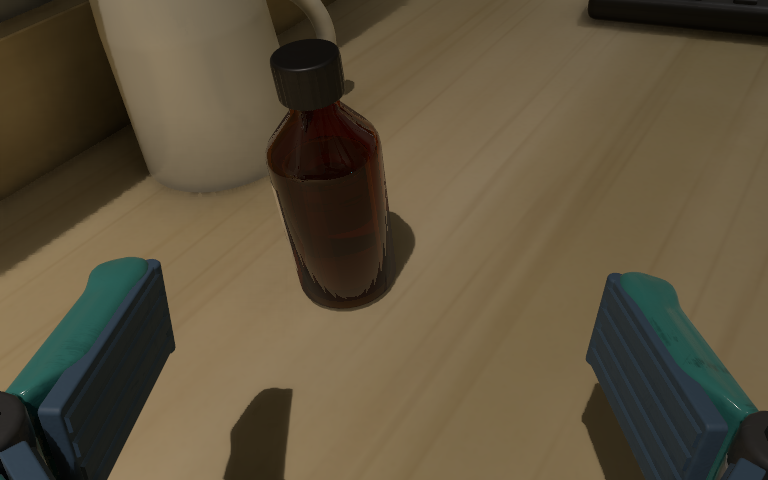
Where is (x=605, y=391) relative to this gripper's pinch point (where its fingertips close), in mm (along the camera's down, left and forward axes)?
(17, -48, -7)

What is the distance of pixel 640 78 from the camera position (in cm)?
32.2

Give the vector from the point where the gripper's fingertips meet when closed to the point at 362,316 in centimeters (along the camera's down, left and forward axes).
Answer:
(1.3, 0.8, 8.4)

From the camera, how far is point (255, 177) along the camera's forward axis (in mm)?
286

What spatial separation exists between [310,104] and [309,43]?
0.020 meters

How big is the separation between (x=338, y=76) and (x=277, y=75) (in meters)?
0.017

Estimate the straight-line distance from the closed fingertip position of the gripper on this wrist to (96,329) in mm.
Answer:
59

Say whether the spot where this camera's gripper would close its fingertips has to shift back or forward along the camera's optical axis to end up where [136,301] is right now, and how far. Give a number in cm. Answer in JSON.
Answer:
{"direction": "back", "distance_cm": 1.9}

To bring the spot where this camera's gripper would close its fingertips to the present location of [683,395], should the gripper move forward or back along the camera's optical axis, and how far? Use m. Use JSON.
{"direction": "back", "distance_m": 0.036}

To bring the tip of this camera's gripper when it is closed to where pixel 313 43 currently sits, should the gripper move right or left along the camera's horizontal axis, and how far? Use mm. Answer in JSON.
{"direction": "left", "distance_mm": 21}

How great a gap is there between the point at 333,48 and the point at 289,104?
21mm

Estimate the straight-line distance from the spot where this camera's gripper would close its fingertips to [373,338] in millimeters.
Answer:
78

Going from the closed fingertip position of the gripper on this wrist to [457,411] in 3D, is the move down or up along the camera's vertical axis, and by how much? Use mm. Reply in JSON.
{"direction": "down", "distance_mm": 38}

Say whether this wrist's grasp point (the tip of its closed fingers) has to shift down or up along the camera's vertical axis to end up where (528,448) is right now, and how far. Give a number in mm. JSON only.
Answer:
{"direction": "down", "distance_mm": 46}

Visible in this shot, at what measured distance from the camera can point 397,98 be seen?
332 mm

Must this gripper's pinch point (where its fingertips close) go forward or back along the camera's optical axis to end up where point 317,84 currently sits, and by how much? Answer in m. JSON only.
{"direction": "forward", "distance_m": 0.033}

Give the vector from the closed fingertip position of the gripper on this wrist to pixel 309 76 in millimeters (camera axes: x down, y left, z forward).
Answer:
(-61, 21, 31)

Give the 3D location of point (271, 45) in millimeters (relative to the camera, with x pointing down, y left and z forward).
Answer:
(-89, 51, 271)

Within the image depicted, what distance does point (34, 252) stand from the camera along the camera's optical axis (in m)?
0.265

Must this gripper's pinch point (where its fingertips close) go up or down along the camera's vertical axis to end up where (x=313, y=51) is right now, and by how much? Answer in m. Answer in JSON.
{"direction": "up", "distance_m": 0.070}
